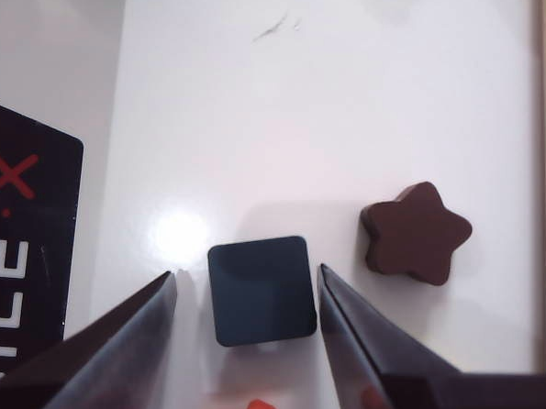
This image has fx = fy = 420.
Quick check: how far is the spot at (138,175) from the spot at (336,326)? Report lengths in millimetres. Just the number. Answer: 90
What's the z-distance of the spot at (150,109) from the camera? Report lengths in millimetres. Just the number. Answer: 148
the spot at (540,89) vs the spot at (336,326), which is further away Answer: spot at (540,89)
What distance is the spot at (138,175) from the camera at? Report lengths in millimetres. Just the number. Answer: 147
How far away from the viewer does the spot at (524,102) sit? Report lengths in millimetres. Just the number. Answer: 143
What is the depth value of the spot at (127,96)? Report lengths in millimetres. Just the number. Answer: 149
